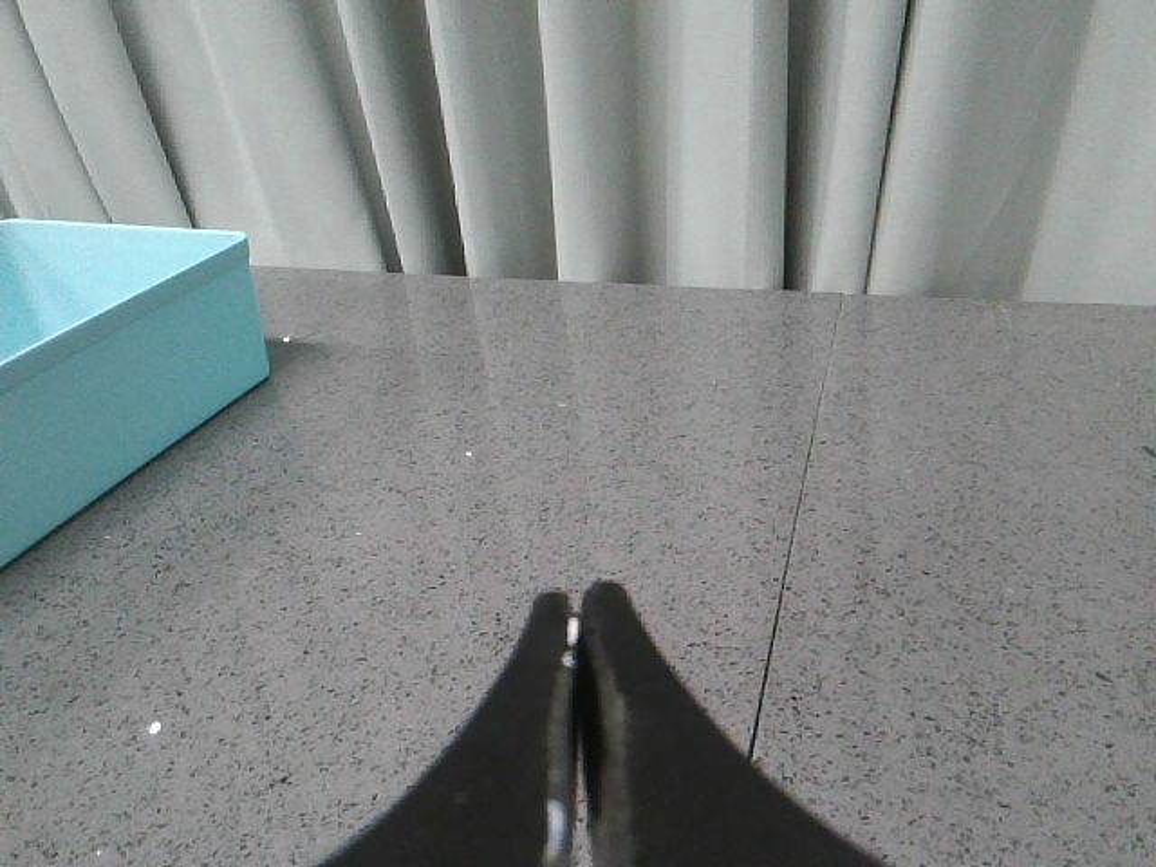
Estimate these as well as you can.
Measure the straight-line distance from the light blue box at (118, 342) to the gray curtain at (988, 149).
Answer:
~564 millimeters
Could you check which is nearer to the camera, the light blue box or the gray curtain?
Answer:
The light blue box
